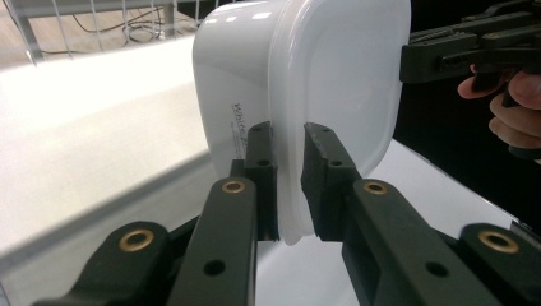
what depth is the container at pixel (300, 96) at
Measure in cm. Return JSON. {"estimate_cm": 12.5}
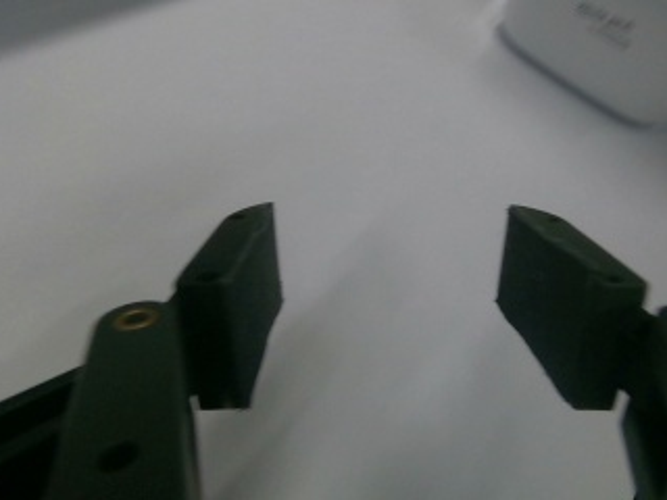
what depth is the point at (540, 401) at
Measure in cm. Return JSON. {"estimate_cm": 13.8}
